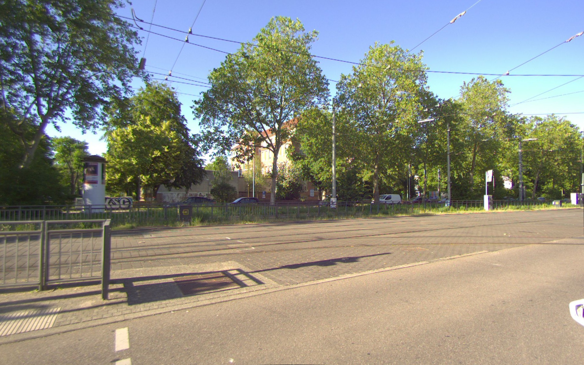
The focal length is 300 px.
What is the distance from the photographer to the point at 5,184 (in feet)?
55.3

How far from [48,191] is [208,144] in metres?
12.8

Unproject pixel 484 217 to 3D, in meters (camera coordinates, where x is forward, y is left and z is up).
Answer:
(16.68, -10.58, -1.75)

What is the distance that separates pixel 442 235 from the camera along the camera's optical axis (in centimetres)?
958

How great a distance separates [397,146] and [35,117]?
109 ft

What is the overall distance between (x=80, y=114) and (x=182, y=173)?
2871 centimetres

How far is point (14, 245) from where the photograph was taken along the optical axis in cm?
752

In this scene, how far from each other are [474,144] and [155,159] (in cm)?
4622

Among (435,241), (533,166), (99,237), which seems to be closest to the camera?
(435,241)

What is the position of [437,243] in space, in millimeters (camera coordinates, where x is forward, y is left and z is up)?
(7968, -3824, -1511)

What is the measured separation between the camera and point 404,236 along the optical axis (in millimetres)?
9275

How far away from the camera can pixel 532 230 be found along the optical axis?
36.3 ft

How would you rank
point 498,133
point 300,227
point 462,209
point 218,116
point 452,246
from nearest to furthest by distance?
1. point 452,246
2. point 300,227
3. point 462,209
4. point 218,116
5. point 498,133

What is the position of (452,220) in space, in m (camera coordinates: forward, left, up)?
(14.59, -7.69, -1.69)

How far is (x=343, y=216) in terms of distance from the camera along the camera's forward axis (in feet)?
54.7

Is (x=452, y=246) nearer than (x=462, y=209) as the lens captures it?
Yes

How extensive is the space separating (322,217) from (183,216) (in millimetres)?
7019

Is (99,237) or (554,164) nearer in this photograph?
(99,237)

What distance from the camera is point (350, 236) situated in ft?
30.9

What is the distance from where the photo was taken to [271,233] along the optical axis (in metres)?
9.69

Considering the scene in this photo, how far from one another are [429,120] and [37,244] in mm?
36992

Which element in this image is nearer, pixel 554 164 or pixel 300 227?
pixel 300 227

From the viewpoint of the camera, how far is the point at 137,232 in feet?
33.2
